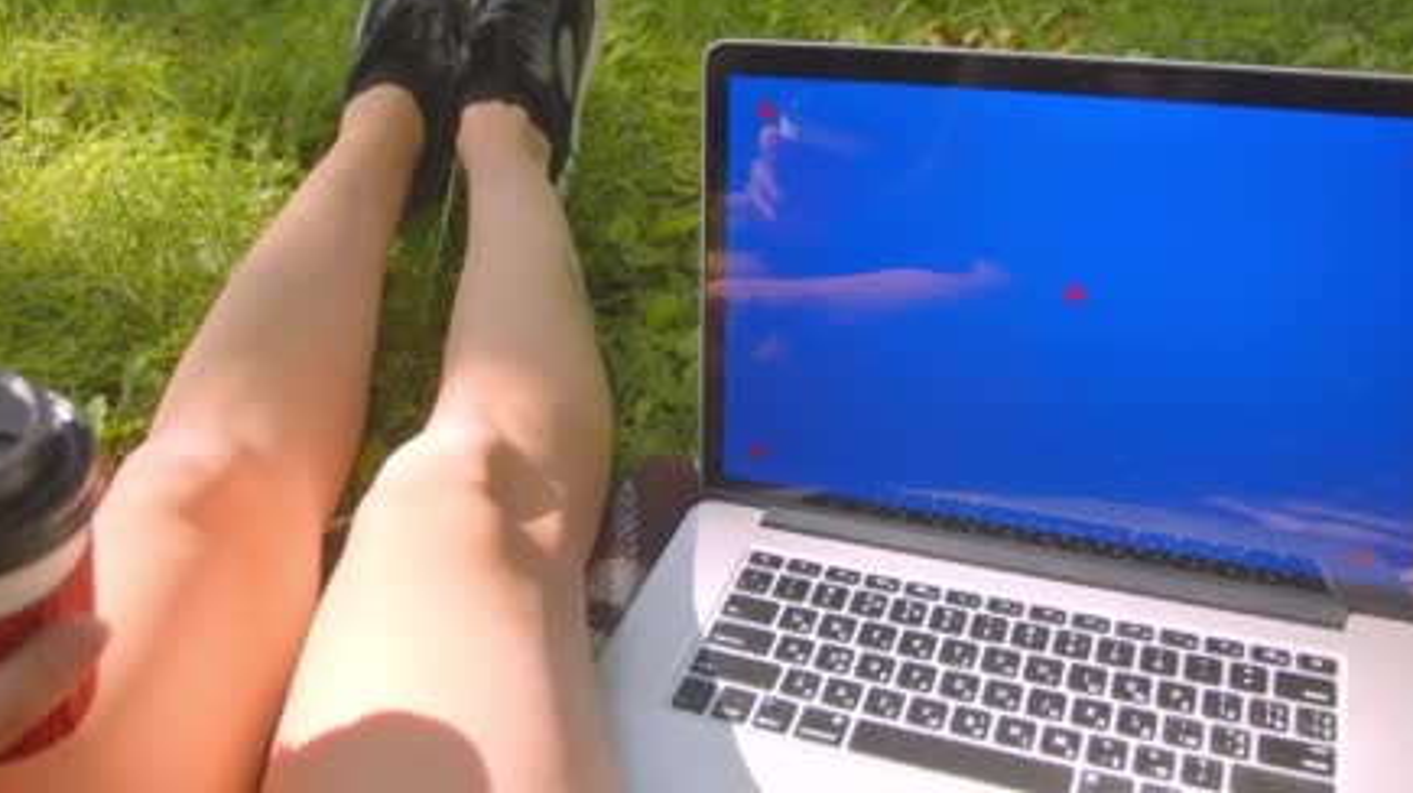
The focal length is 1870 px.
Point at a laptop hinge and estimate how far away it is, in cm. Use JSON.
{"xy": [1070, 567], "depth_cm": 87.3}
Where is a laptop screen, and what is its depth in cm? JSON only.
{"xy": [1099, 316], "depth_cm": 85.0}
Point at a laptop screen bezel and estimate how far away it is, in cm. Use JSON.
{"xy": [1183, 92], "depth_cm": 80.5}
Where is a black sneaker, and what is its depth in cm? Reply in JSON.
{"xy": [537, 17], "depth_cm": 143.8}
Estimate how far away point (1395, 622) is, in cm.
83.8
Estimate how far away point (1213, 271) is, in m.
0.823
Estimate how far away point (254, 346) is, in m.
0.971
